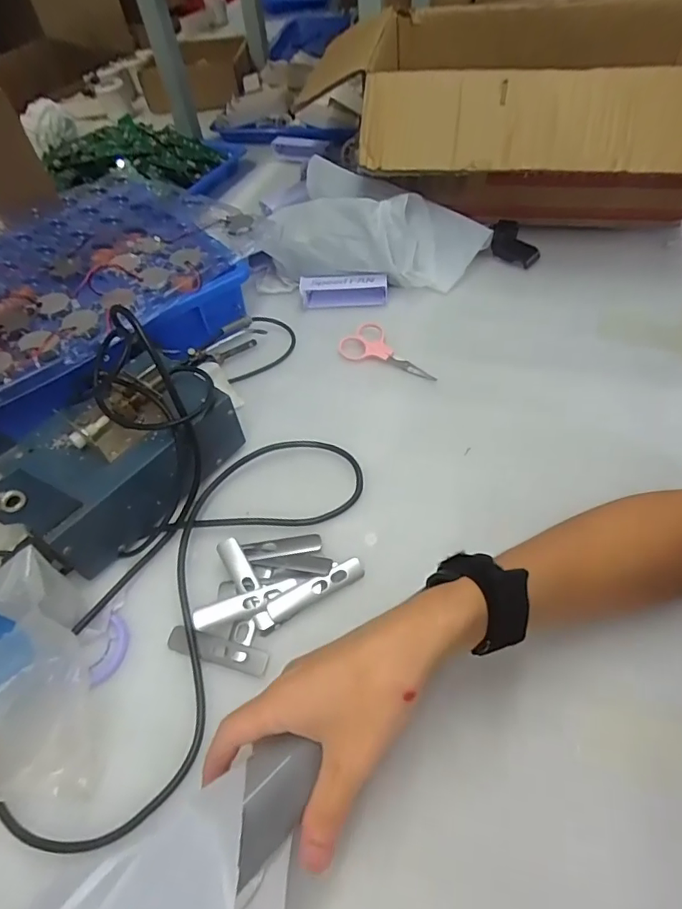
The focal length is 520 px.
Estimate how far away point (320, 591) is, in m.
0.40
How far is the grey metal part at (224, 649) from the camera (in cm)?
38.0
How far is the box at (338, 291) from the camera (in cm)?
60.6
